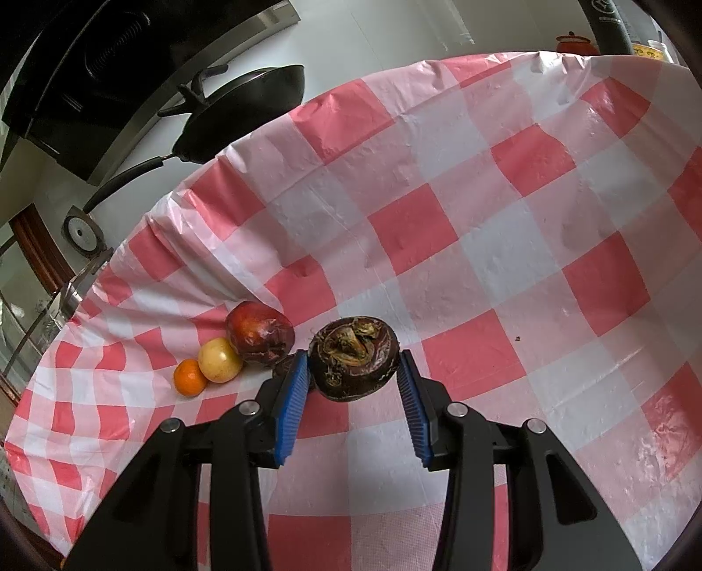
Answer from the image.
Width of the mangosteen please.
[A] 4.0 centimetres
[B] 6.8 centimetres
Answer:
A
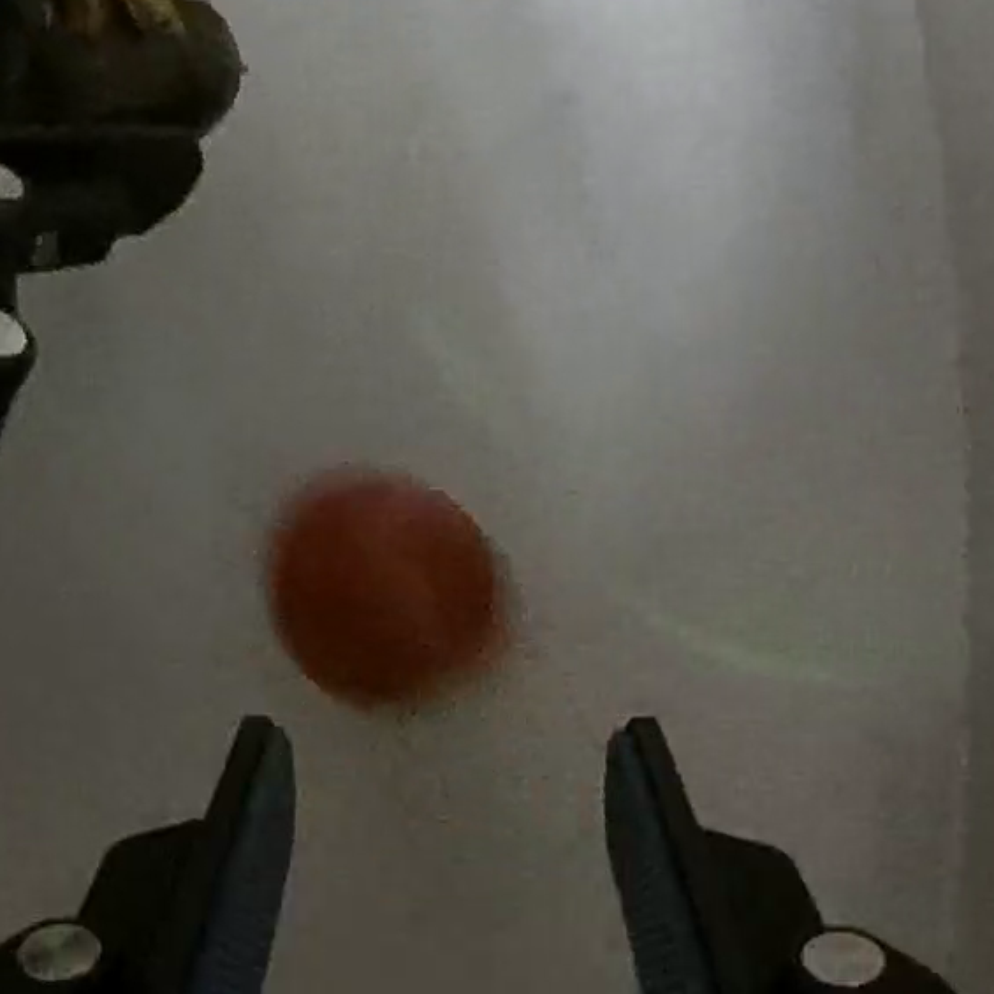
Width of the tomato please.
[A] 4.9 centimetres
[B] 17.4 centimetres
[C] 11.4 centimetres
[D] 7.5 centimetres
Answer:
A
